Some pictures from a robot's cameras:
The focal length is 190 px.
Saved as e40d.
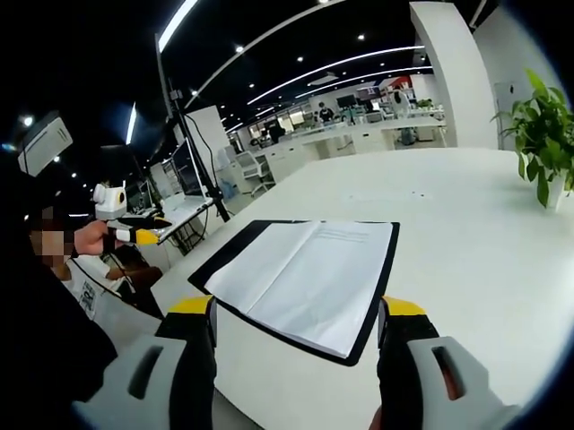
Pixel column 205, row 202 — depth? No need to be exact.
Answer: 62 centimetres
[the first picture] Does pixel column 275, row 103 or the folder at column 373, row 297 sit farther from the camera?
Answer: pixel column 275, row 103
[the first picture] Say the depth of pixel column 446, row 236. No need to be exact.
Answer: 29 centimetres
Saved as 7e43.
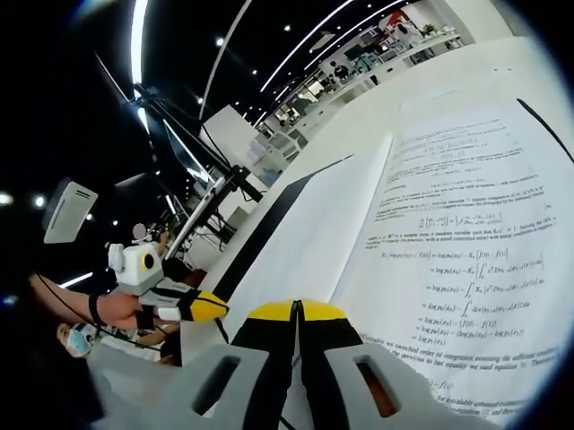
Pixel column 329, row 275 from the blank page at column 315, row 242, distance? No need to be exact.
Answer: 6 centimetres
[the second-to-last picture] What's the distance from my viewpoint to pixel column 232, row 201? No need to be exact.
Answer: 392 centimetres
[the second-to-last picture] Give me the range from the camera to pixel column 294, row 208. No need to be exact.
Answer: 65 centimetres
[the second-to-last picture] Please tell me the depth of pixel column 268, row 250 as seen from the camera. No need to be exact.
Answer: 47 centimetres
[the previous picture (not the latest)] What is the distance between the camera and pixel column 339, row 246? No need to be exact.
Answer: 38 centimetres
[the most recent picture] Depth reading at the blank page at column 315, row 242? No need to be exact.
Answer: 19 centimetres
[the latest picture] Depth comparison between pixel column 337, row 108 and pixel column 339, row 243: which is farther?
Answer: pixel column 337, row 108
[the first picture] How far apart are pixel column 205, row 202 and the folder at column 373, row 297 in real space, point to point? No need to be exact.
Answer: 60 centimetres
